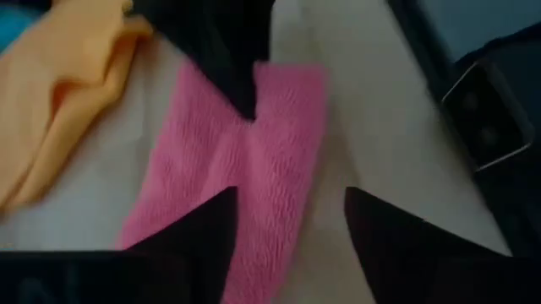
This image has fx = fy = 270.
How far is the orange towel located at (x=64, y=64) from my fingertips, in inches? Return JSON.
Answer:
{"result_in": 9.3}
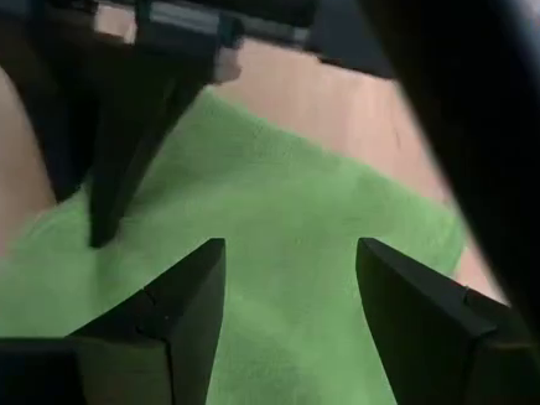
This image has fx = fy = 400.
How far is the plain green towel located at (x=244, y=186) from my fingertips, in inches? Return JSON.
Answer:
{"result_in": 2.9}
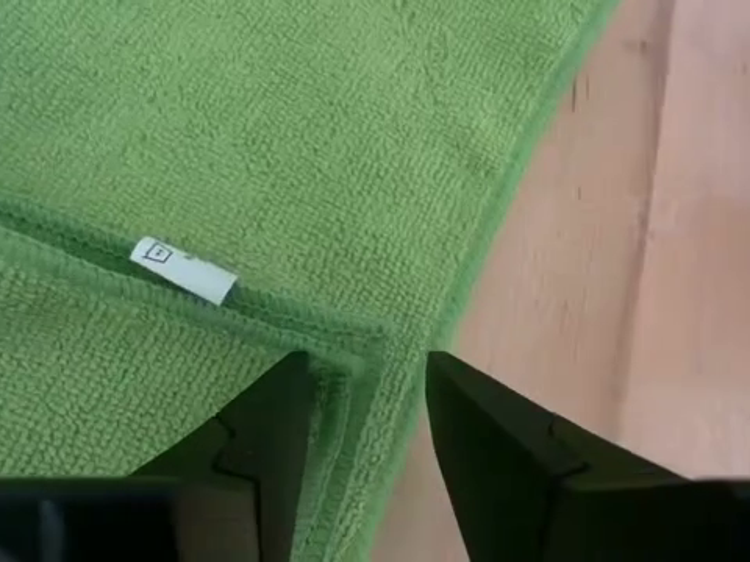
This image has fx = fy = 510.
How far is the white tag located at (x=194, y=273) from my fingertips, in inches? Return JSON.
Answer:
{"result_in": 1.8}
